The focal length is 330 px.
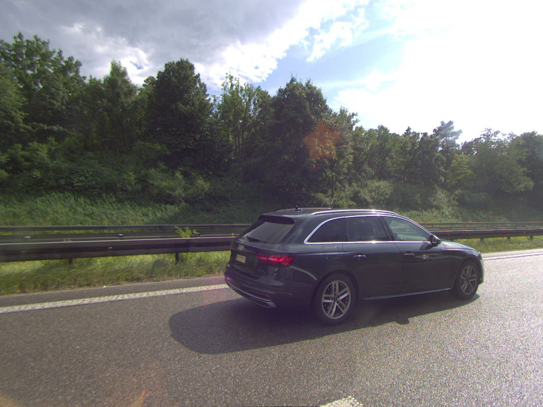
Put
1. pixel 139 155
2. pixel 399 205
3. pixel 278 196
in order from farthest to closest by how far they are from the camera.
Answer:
pixel 399 205
pixel 278 196
pixel 139 155

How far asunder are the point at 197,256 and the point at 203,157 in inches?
1508

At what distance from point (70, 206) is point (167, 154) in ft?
41.5

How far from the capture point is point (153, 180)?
32235mm

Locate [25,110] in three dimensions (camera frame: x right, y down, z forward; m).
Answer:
(-23.17, -8.39, 32.46)

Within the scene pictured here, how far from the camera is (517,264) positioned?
881 centimetres

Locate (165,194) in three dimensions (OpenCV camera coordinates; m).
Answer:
(-10.29, -0.83, 32.81)

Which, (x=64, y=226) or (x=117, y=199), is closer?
(x=64, y=226)

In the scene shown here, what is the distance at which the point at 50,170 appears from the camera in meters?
29.3

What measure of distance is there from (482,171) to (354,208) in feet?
105

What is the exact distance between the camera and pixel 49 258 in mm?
6115

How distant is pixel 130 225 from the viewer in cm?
2531

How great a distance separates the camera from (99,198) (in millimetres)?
29997

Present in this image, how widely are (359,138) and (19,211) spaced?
5660cm

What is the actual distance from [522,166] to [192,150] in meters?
58.5

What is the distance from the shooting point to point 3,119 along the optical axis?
1142 inches

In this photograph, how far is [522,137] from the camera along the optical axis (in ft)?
225

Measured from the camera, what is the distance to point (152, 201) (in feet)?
104

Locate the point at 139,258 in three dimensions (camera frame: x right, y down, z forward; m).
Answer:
(-2.76, 1.12, 7.09)

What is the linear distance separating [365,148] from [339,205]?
23.1 m

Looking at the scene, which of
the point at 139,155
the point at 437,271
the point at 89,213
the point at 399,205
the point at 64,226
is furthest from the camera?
the point at 399,205

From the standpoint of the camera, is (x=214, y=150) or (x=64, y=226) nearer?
(x=64, y=226)

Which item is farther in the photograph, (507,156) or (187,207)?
(507,156)
